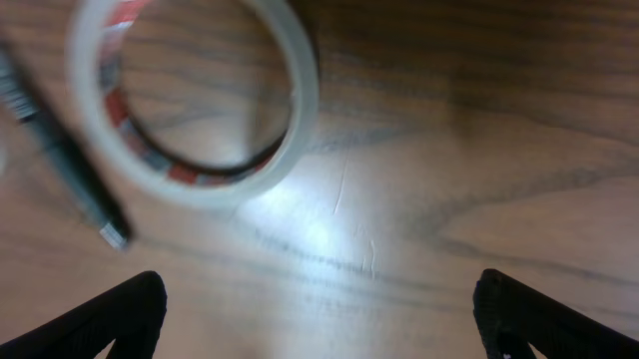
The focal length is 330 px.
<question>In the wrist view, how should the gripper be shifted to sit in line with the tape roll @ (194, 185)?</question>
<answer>left: 2.2 in; up: 0.2 in</answer>
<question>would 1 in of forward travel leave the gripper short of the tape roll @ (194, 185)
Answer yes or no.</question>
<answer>yes</answer>
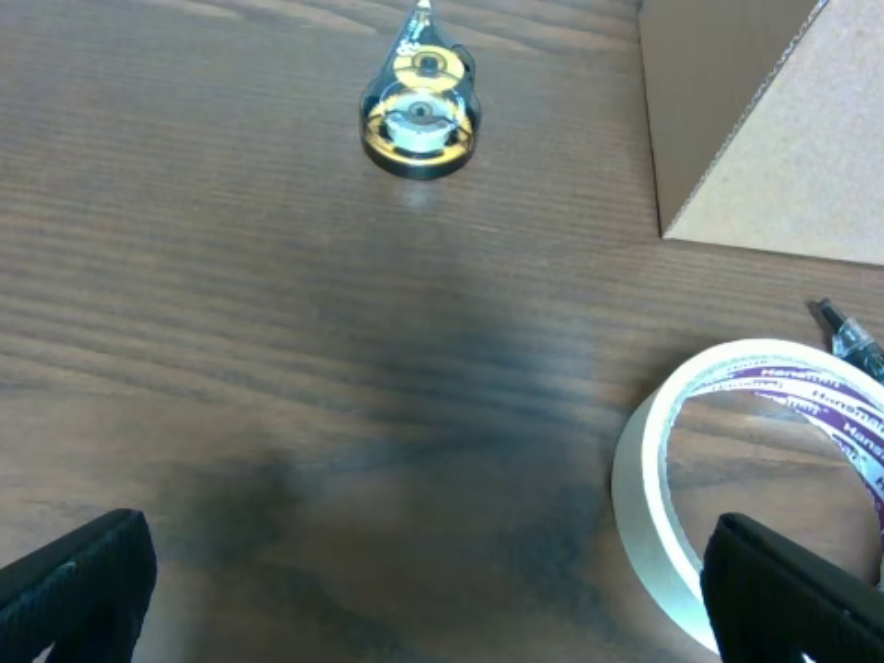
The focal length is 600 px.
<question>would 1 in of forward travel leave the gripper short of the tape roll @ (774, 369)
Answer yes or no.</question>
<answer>yes</answer>
